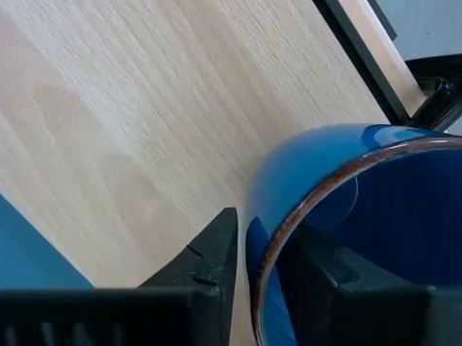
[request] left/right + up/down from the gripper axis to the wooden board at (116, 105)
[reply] 7.2 centimetres to the left, 3.2 centimetres up
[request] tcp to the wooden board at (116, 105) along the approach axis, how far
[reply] 7.0 centimetres
